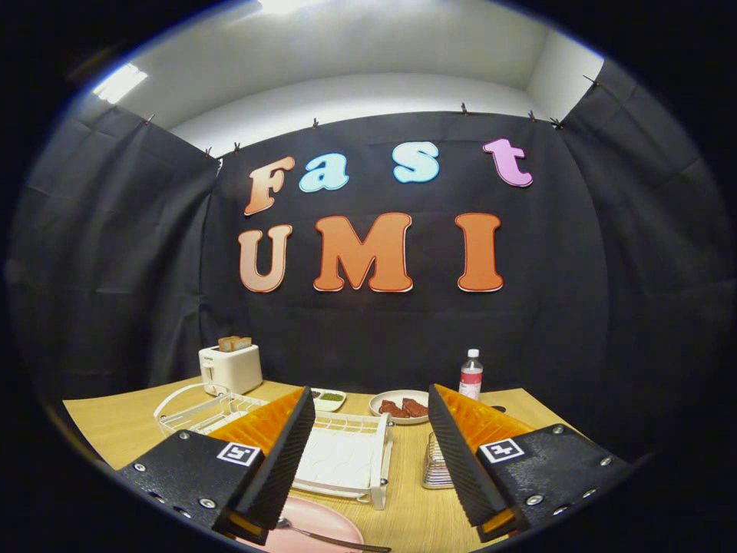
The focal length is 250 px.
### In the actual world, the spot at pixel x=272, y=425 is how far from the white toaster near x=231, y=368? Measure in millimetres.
602 millimetres

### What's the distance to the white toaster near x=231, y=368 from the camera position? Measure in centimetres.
56 centimetres

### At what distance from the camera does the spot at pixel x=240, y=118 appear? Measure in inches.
50 inches

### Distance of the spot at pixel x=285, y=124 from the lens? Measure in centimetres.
114 centimetres

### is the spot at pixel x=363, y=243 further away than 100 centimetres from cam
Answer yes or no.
no

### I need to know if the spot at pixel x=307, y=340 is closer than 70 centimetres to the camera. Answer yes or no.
no

